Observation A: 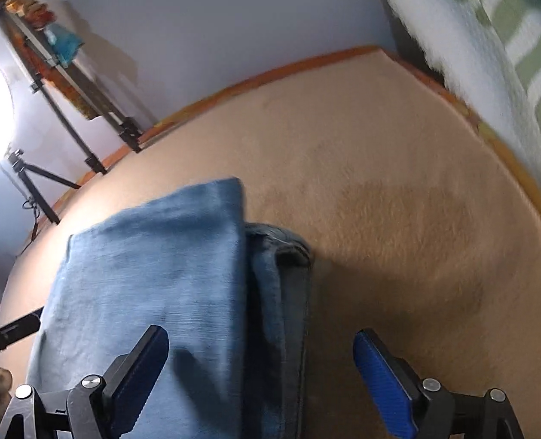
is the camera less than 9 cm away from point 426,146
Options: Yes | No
No

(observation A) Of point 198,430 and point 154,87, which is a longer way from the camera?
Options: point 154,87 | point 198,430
point 154,87

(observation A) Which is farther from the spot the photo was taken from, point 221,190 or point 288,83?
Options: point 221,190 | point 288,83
point 288,83

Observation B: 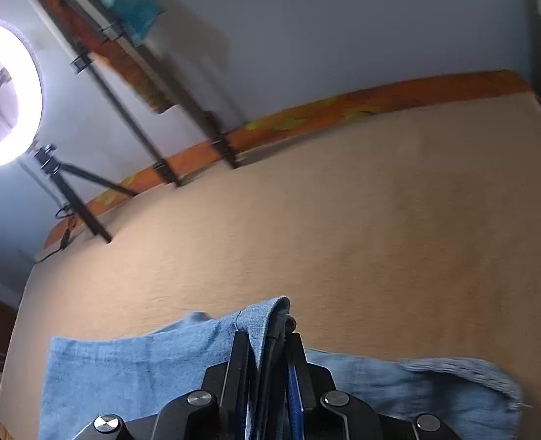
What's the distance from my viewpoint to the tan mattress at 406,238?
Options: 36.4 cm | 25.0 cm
25.0 cm

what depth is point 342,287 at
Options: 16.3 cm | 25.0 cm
25.0 cm

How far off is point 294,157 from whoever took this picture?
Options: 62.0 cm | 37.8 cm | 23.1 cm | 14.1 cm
37.8 cm

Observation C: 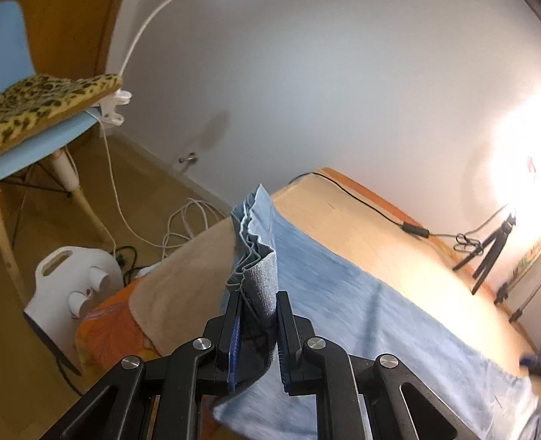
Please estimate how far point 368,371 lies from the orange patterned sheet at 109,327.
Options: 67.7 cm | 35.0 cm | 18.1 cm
18.1 cm

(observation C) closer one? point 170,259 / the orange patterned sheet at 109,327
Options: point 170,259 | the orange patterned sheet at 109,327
the orange patterned sheet at 109,327

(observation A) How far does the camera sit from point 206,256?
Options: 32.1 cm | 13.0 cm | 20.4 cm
13.0 cm

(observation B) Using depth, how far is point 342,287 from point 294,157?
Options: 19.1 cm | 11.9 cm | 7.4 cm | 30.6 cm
19.1 cm

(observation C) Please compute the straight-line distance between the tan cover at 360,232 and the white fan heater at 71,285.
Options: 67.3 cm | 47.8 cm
47.8 cm

